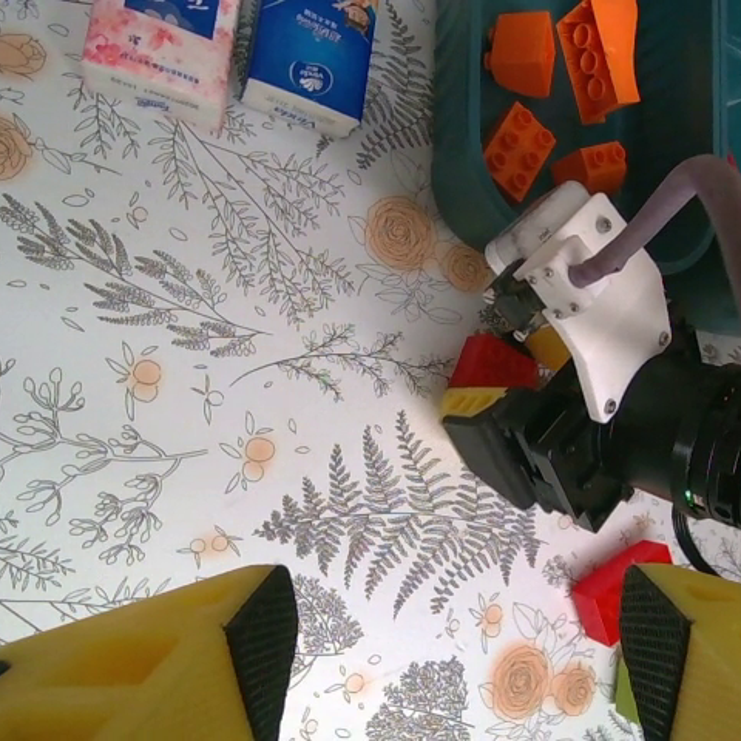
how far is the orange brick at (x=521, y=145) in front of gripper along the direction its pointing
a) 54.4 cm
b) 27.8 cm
b
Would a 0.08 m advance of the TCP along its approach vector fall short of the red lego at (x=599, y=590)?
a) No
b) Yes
b
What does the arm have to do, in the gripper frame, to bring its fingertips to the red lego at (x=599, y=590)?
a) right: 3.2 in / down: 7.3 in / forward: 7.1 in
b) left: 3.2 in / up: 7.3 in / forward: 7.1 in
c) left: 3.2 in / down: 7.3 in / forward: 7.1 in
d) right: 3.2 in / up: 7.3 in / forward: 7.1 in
a
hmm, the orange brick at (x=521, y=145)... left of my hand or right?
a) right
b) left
a
